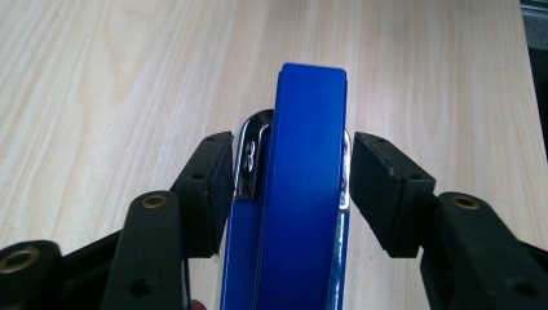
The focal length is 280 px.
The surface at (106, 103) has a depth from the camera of 0.16 m.
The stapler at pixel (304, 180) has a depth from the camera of 0.08 m.
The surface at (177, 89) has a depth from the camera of 0.16 m.
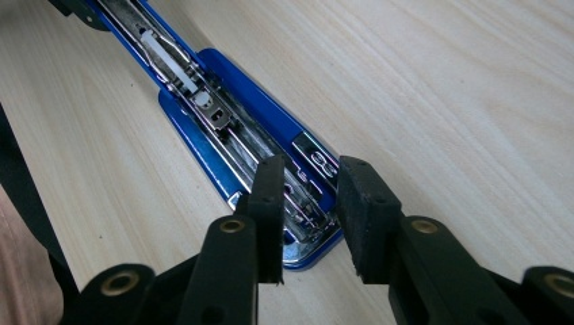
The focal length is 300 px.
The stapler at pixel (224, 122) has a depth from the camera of 0.14 m.
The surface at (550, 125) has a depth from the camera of 0.14 m.
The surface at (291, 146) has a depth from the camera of 0.15 m.
